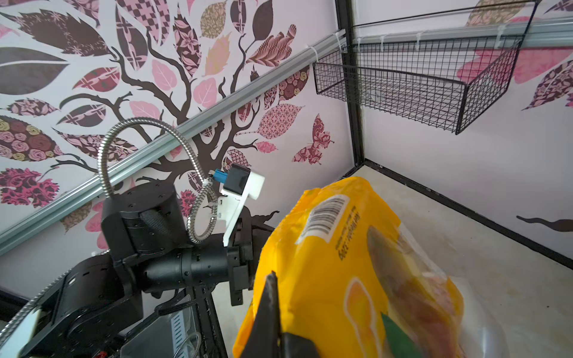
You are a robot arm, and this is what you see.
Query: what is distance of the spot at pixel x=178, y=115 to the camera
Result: 47.4 cm.
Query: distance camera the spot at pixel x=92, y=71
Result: 37.7 cm.
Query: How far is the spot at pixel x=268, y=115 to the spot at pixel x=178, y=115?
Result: 23.9 cm.
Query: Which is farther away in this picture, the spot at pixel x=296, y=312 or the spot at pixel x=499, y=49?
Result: The spot at pixel x=499, y=49.
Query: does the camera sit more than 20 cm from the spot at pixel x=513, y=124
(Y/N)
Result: Y.
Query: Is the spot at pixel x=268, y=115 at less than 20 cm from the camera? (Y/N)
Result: N.
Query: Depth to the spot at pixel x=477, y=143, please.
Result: 48.5 cm.
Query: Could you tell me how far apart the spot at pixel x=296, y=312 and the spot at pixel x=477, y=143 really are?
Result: 64.1 cm.
